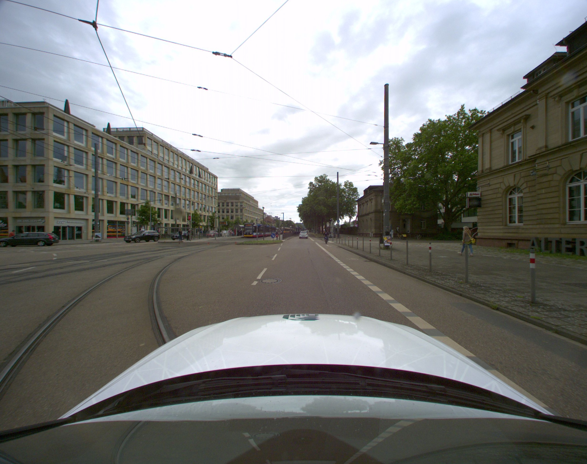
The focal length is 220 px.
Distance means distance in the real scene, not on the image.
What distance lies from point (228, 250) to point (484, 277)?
646 inches

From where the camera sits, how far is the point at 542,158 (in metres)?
13.1

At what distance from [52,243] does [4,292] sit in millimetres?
26632

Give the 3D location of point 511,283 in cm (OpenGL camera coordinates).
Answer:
(601, -148, -617)

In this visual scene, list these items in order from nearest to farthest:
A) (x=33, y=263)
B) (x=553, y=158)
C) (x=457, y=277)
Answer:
(x=457, y=277), (x=33, y=263), (x=553, y=158)

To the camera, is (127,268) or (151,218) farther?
(151,218)

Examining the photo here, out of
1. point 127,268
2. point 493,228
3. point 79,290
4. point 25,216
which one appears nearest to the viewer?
point 79,290

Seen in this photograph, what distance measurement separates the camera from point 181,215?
212ft

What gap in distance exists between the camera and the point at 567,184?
477 inches

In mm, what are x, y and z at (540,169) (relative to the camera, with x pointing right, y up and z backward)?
(14412, 3576, -13014)

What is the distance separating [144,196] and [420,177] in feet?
188

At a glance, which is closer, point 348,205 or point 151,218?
point 151,218

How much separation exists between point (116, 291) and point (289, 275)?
4.91m

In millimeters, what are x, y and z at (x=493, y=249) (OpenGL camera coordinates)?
(13773, -1307, -15420)

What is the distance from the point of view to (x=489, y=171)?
17534 millimetres

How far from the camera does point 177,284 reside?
6304mm

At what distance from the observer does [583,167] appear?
440 inches

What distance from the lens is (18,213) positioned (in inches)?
1247

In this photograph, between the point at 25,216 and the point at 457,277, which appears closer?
the point at 457,277

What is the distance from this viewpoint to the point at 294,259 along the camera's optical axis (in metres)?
12.5

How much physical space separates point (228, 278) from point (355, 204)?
6459cm

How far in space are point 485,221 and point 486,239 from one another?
4.91 ft

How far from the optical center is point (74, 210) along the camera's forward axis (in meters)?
34.9
